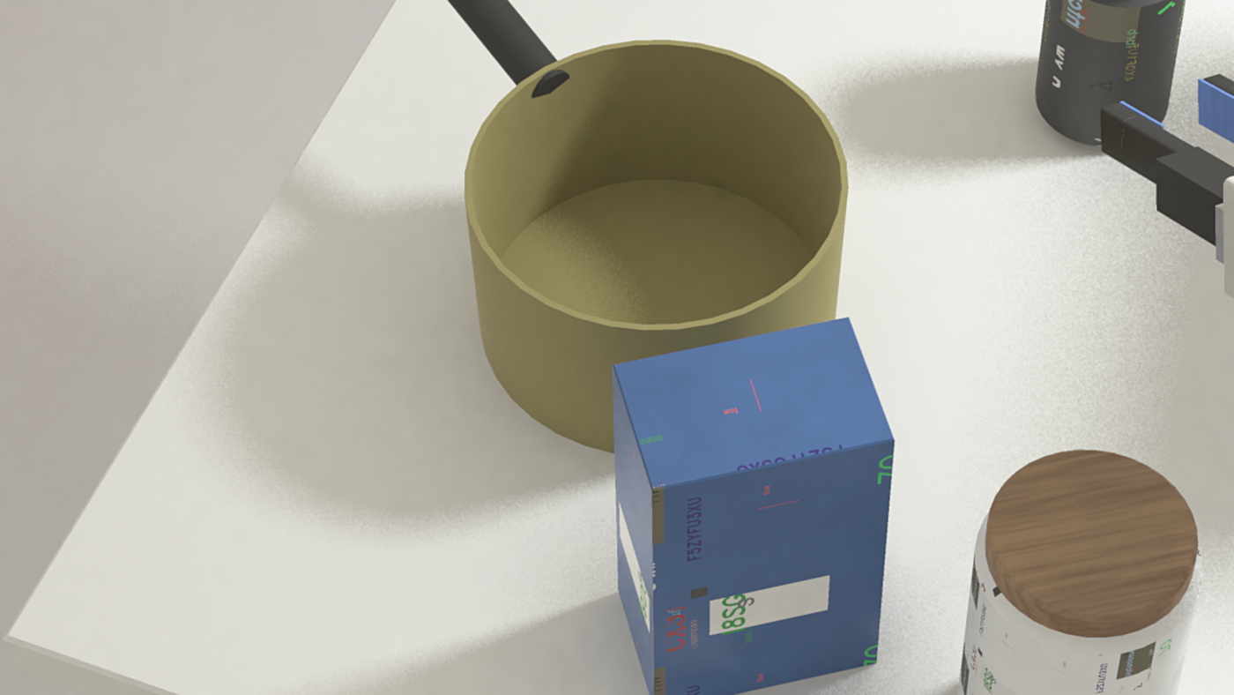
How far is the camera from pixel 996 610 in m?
1.320

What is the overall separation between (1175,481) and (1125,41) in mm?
209

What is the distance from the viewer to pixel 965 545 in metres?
1.497

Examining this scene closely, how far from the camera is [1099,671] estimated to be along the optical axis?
1316 millimetres

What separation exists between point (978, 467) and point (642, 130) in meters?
0.229

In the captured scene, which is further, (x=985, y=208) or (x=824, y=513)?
(x=985, y=208)

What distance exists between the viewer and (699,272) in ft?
5.218

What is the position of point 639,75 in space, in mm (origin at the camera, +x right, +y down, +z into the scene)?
(10, -125, 1572)

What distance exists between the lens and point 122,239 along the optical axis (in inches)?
103.67

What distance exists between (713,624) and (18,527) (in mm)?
1162

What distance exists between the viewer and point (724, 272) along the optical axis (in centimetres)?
159.0

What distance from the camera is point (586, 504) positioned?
1.514 metres

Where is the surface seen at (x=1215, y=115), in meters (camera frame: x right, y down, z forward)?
(0.246, -0.095, 1.400)

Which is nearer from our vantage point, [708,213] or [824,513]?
[824,513]

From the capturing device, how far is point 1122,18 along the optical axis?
5.129 feet

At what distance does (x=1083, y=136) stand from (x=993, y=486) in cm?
20.6
